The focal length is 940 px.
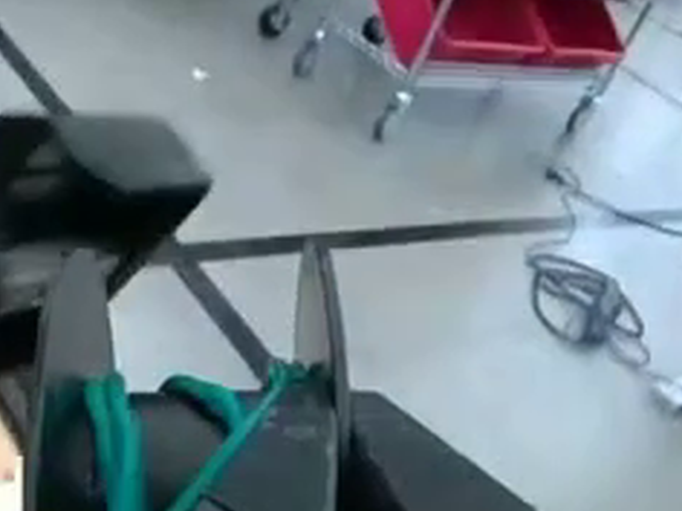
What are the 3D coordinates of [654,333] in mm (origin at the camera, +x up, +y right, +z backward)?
(-212, 841, -2621)

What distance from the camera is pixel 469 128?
3.42m

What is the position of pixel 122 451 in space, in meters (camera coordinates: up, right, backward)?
(-0.025, -0.028, -0.117)

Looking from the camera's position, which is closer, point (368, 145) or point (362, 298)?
point (362, 298)

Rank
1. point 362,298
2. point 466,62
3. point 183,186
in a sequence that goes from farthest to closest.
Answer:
point 466,62 > point 362,298 > point 183,186

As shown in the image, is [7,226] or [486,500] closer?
[486,500]

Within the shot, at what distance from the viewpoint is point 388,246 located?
244.3 cm

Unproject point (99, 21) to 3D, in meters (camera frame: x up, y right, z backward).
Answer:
(0.753, -0.781, -2.944)

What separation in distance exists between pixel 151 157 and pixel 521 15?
3.25 meters

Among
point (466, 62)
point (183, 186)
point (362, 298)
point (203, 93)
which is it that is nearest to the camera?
point (183, 186)

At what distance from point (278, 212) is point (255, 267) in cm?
28.3

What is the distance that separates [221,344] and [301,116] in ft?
4.12

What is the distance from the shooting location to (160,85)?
8.966 ft

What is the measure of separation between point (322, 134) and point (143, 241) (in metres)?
2.74

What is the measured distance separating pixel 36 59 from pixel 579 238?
5.607 ft

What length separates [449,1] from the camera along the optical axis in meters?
2.88

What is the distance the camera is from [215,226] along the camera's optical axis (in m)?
2.19

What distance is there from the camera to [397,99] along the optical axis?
3.01m

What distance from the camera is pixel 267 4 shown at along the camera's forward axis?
3.68 m

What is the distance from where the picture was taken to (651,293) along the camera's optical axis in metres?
2.83

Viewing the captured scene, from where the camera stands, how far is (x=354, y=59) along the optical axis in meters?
3.38

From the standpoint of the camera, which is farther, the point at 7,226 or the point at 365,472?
the point at 7,226

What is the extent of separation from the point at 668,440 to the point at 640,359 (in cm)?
31.1
